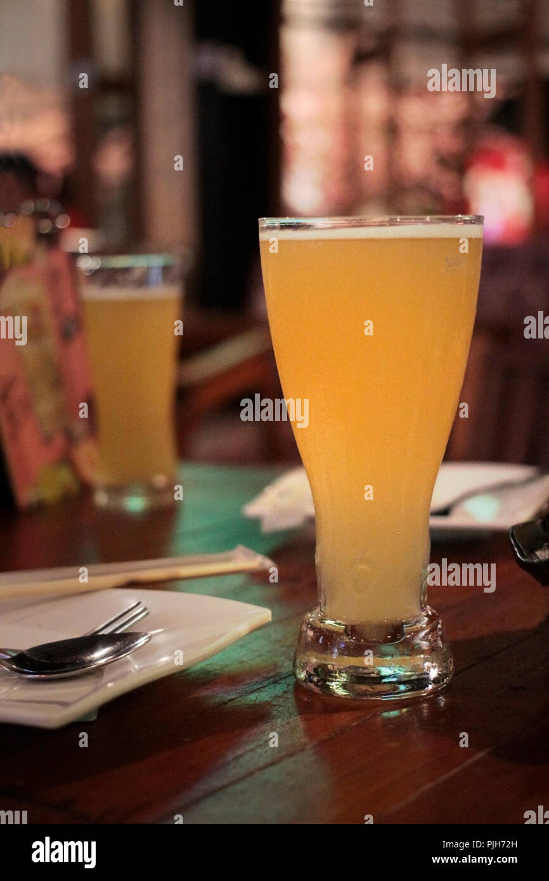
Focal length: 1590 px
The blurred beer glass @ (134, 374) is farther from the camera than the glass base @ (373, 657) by 0.434 metres.
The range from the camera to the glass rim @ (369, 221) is 0.589 metres.
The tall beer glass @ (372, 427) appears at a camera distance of 0.615 metres.
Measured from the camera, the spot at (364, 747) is 0.545 metres away.
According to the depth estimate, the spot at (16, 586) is 0.675 metres from the camera.
